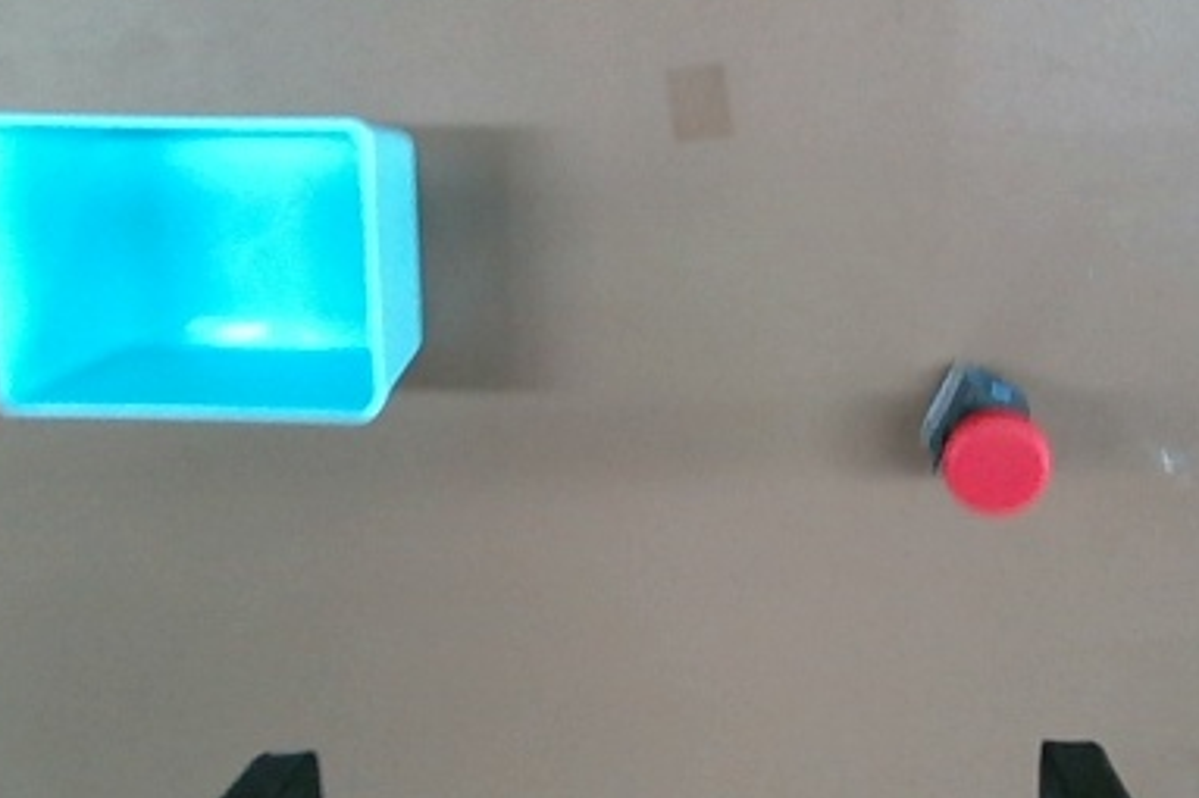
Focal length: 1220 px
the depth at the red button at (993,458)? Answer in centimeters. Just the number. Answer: 44
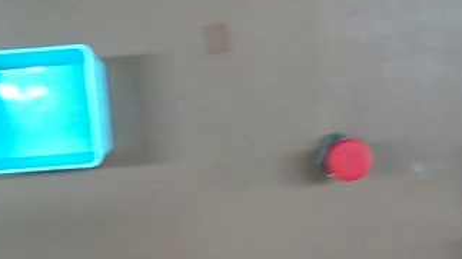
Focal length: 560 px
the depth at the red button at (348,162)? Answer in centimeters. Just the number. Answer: 50
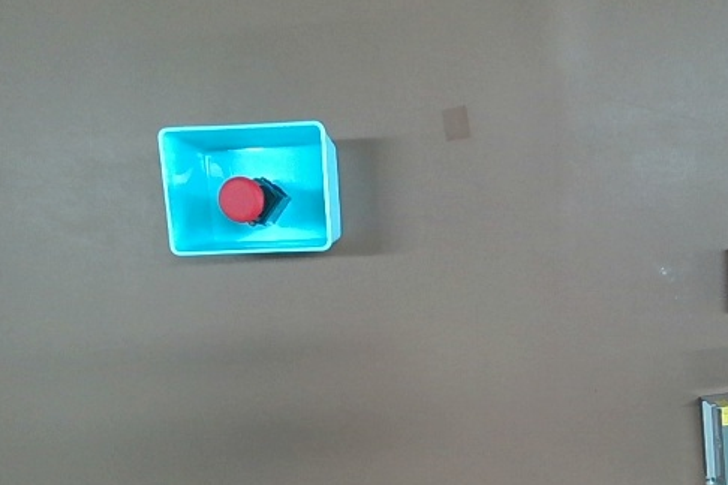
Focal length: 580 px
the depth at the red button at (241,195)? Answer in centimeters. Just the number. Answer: 49
